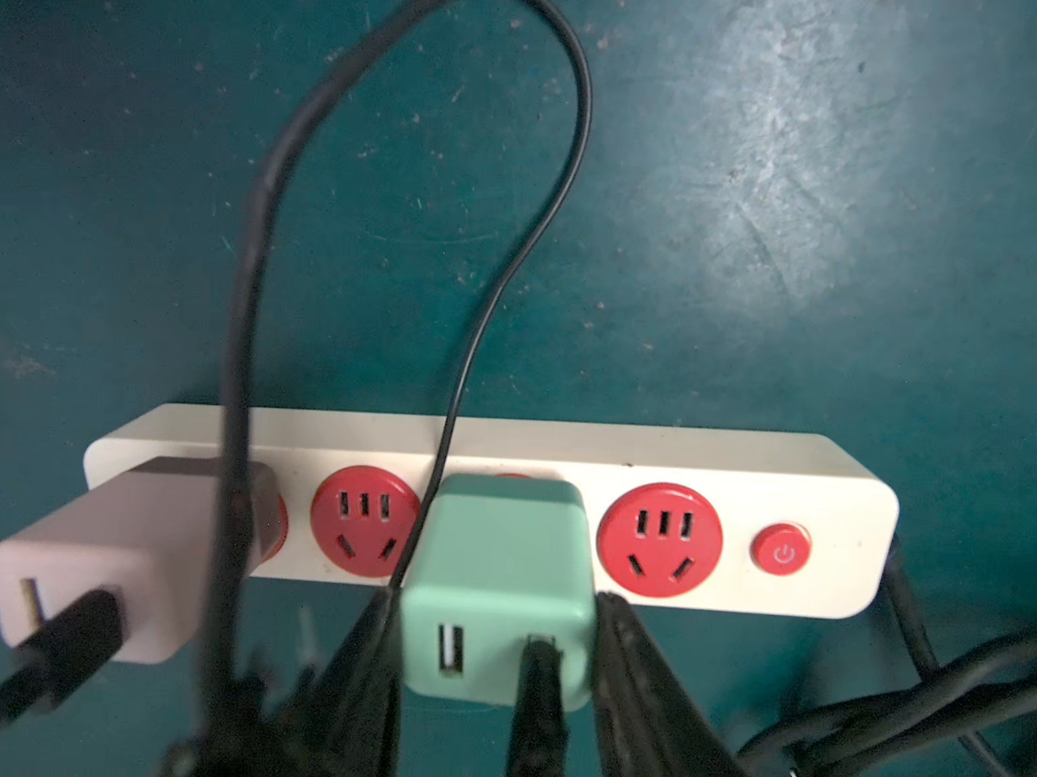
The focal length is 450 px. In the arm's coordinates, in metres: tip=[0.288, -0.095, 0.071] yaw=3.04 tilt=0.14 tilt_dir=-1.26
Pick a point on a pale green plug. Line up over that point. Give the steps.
Pale green plug: at (501, 589)
Where the gripper would land: (502, 620)
Gap right in the image ≈ 0.000 m
Gap up in the image ≈ 0.010 m
Image right, in the arm's axes = (cos(yaw), sin(yaw)) = (cos(3.04), sin(3.04)) = (-0.995, 0.101)
Image up, in the arm's axes = (-sin(yaw), cos(yaw)) = (-0.101, -0.995)
Move = gap right · image right + gap up · image up = 0.000 · (-0.995, 0.101) + 0.010 · (-0.101, -0.995) = (-0.001, -0.010) m
New position = tip + move = (0.288, -0.095) + (-0.001, -0.010) = (0.287, -0.105) m
Distance to move = √((-0.001)² + (-0.010)²) = 0.010 m
Lined up before the move (within 0.02 m)? 0.010 < 0.02, so yes
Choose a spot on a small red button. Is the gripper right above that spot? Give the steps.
Small red button: at (780, 548)
Where the gripper would land: (502, 620)
Gap right in the image ≈ 0.077 m
Gap up in the image ≈ -0.009 m, ignoring height (the point only appears above the landing spot because of the viewpoint)
Image right, in the arm's axes = (cos(yaw), sin(yaw)) = (cos(3.04), sin(3.04)) = (-0.995, 0.101)
Image up, in the arm's axes = (-sin(yaw), cos(yaw)) = (-0.101, -0.995)
Move = gap right · image right + gap up · image up = 0.077 · (-0.995, 0.101) + (-0.009) · (-0.101, -0.995) = (-0.076, 0.017) m
New position = tip + move = (0.288, -0.095) + (-0.076, 0.017) = (0.212, -0.078) m
Distance to move = √((-0.076)² + 0.017²) = 0.078 m
Lined up (within 0.02 m)? 0.078 ≥ 0.02, so no
